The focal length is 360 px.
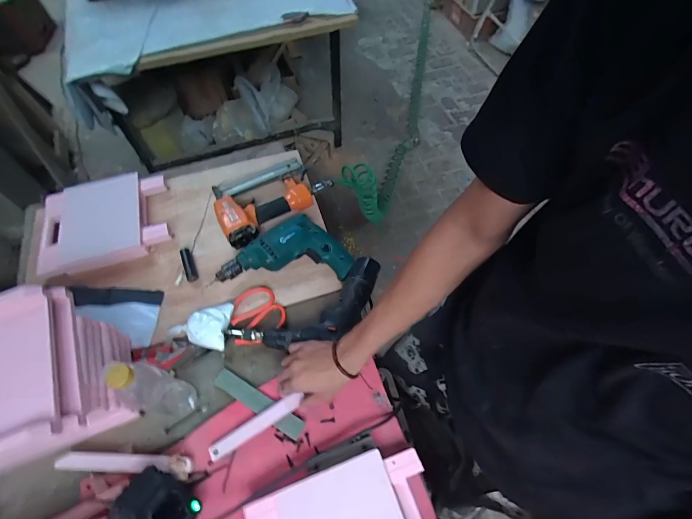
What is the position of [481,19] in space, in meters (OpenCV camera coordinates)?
(0.805, -1.428, 2.133)

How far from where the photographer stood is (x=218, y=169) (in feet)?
2.750

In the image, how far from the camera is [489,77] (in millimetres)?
2065

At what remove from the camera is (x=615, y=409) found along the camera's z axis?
0.288 meters

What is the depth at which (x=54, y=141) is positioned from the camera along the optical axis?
1.576 meters

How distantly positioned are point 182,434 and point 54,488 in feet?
0.619

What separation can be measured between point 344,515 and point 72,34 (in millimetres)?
1276

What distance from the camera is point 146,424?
1.848 feet

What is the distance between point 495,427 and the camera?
38.5cm

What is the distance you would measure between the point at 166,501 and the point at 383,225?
4.209 feet

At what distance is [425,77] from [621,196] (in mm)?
2238

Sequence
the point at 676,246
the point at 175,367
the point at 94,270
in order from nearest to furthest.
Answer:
1. the point at 676,246
2. the point at 175,367
3. the point at 94,270

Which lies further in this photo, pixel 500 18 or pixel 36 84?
pixel 500 18

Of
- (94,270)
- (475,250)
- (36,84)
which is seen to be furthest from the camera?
(36,84)

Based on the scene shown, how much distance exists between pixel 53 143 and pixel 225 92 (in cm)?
76.7

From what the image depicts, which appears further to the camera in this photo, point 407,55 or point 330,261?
point 407,55

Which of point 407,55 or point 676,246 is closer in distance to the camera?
point 676,246

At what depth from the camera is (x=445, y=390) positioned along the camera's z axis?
20.72 inches

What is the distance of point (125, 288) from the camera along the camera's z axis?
699 millimetres

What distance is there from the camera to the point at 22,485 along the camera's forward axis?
21.32 inches

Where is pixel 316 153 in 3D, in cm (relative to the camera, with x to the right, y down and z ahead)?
(-14.9, -52.5, 178.3)

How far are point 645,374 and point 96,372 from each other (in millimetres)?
624

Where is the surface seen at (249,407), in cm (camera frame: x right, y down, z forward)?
(-15.4, 23.7, 57.4)
